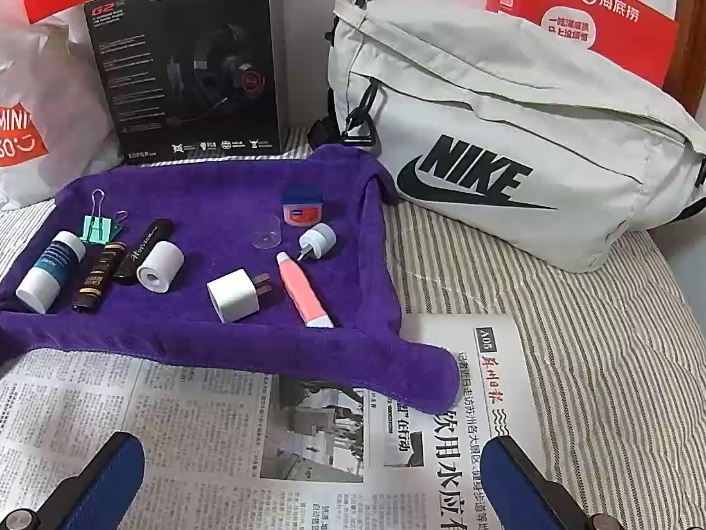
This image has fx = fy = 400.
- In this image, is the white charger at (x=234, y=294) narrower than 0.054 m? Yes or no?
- Yes
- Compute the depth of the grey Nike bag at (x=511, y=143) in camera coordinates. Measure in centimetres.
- The grey Nike bag at (x=511, y=143) sits about 26.6 cm away.
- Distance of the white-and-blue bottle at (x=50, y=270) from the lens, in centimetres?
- 29.0 cm from the camera.
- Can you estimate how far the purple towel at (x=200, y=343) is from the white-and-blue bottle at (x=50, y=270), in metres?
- Estimated: 0.176 m.
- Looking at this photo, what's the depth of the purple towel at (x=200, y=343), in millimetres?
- Approximately 245 mm.
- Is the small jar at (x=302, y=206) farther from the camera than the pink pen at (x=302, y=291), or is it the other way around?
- The farther one is the small jar.
